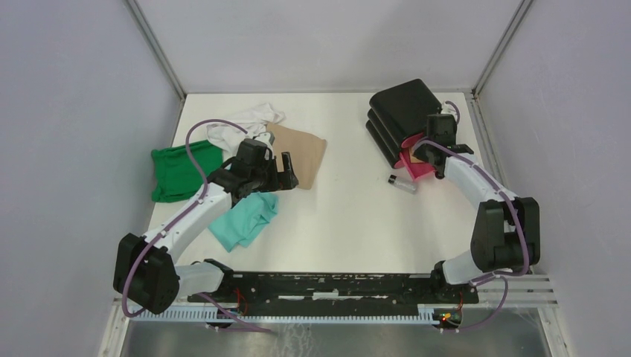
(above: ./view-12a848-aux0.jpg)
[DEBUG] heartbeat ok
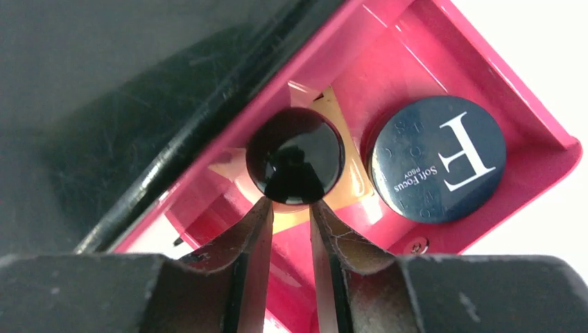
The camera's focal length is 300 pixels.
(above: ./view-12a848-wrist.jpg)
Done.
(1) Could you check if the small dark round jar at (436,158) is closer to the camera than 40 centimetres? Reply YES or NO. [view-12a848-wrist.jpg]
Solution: YES.
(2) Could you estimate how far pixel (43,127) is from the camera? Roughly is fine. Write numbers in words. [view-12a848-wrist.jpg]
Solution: Eight centimetres.
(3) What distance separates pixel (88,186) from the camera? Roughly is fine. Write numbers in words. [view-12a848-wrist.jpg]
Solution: Seven centimetres.
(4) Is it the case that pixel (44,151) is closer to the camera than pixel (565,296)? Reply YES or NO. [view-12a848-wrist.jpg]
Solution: NO.
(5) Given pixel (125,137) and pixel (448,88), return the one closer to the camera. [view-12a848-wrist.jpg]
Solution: Pixel (125,137).
